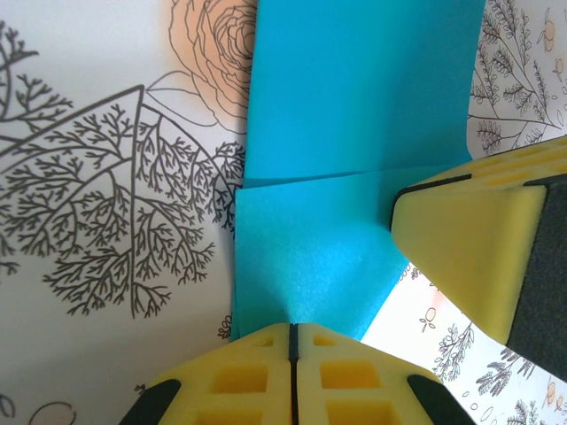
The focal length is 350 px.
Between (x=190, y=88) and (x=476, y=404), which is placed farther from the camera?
(x=476, y=404)

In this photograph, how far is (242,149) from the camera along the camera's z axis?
0.083m

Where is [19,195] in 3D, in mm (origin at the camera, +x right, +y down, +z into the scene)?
(-47, -3, 61)

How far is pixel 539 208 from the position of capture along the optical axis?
0.065 meters

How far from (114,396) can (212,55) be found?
0.077 m

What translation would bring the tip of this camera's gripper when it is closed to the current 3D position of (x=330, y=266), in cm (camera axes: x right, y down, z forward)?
(1.1, -1.9, 0.6)

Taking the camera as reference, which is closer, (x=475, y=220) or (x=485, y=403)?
(x=475, y=220)

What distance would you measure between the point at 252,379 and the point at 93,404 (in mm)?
33

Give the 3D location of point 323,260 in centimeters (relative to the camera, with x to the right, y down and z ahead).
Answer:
(1.1, 1.4, 9.8)

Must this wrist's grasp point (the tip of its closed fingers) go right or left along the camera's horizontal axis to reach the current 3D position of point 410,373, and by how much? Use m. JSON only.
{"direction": "right", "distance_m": 0.021}

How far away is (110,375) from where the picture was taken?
0.235 ft

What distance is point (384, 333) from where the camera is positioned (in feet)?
0.389

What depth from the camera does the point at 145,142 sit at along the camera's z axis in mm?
71

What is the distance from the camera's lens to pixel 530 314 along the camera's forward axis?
0.070 m

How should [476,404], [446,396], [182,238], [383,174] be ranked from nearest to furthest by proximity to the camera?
[446,396] → [182,238] → [383,174] → [476,404]

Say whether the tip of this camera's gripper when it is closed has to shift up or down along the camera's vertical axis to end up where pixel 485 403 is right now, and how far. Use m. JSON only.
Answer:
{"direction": "down", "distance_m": 0.057}

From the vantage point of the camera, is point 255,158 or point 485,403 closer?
point 255,158

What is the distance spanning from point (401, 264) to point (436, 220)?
0.034 meters

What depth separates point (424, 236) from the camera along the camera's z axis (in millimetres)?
90

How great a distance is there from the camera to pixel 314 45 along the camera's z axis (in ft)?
0.291

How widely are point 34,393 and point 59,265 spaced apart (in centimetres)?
2.5

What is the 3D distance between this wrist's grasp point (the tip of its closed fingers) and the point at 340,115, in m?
0.063

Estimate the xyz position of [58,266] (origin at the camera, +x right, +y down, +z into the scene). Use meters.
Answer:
(-0.043, 0.010, 0.065)

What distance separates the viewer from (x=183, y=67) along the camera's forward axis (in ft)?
0.242

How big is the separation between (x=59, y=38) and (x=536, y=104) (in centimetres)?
19.1

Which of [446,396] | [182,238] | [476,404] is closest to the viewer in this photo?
[446,396]
